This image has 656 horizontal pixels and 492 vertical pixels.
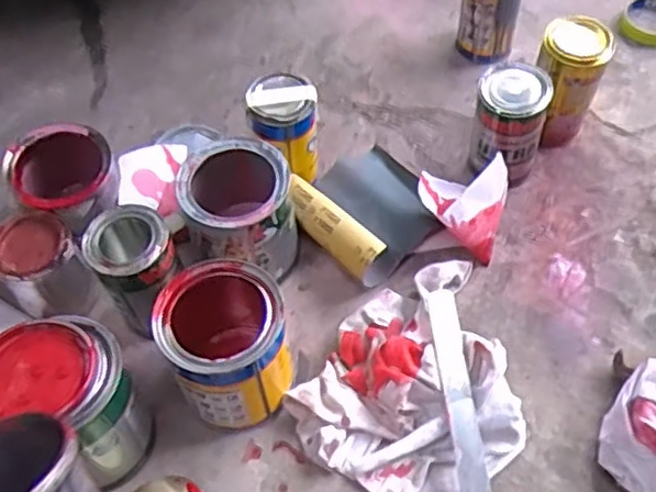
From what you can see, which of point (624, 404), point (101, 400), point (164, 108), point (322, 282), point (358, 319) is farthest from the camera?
point (164, 108)

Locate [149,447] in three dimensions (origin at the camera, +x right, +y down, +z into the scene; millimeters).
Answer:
(-159, 180, 652)

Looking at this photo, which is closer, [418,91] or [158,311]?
[158,311]

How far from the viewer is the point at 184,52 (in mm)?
917

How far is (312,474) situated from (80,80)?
22.39 inches

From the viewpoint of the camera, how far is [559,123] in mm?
789

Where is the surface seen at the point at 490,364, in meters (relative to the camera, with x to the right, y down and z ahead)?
(0.139, 0.101, 0.608)

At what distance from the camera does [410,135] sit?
85.4 cm

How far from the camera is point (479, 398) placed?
0.609m

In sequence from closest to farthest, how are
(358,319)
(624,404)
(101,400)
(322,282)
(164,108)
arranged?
1. (101,400)
2. (624,404)
3. (358,319)
4. (322,282)
5. (164,108)

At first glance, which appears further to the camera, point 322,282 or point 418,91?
point 418,91

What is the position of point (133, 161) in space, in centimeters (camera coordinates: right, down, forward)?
(-19.7, -8.6, 74.4)

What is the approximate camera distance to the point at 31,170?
0.709 m

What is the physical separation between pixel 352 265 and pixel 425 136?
0.738 feet

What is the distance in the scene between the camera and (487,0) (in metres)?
0.823

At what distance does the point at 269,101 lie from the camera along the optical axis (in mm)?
717

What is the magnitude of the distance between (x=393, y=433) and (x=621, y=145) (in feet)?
1.445

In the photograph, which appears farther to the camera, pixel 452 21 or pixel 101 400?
pixel 452 21

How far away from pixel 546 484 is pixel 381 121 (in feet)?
1.487

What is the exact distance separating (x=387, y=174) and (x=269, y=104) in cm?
17.0

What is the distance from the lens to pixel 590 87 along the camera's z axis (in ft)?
2.474

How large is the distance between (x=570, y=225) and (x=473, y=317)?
16.6cm

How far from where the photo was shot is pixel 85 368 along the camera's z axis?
55.6 cm
